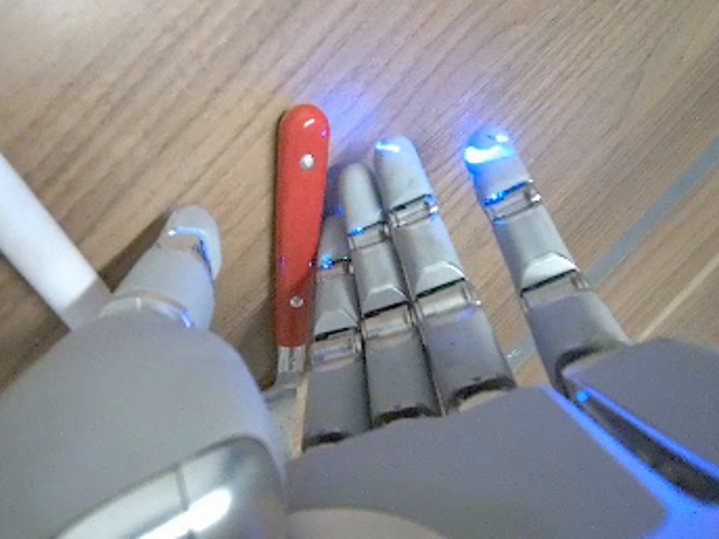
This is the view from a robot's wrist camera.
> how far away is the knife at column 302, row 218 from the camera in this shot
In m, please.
0.160
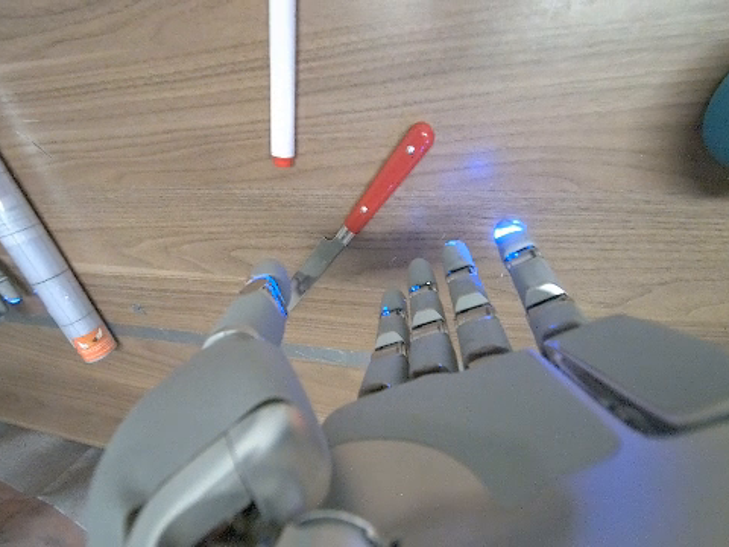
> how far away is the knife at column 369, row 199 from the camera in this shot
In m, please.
0.248
